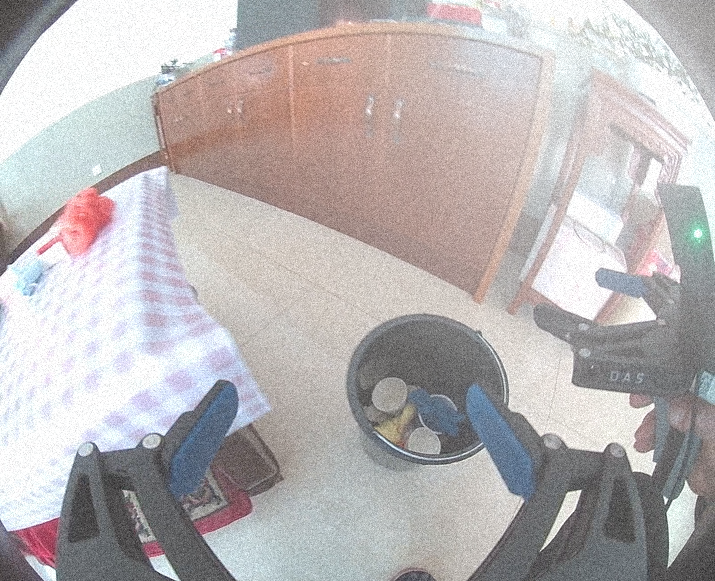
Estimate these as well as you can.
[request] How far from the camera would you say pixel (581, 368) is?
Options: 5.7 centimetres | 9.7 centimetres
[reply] 9.7 centimetres
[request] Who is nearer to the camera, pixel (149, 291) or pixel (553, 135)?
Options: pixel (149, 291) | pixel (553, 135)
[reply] pixel (149, 291)
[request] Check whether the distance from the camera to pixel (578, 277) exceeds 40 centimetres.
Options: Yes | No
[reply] Yes
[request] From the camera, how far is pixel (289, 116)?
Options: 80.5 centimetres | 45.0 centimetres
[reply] 80.5 centimetres
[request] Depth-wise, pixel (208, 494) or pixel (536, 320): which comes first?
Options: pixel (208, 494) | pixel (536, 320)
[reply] pixel (536, 320)
